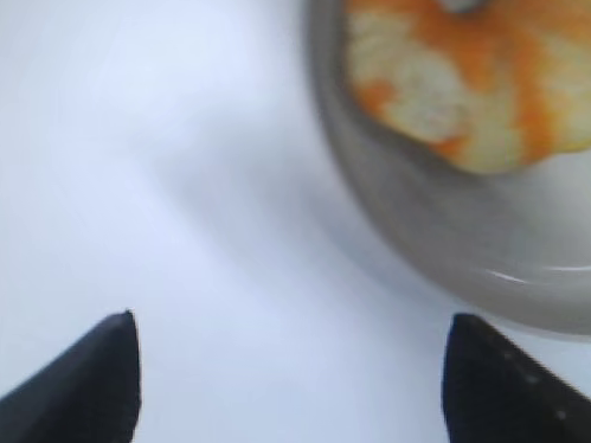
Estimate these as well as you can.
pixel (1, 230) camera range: 0.240 meters
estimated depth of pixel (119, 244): 0.243 meters
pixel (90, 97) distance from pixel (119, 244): 0.061 meters
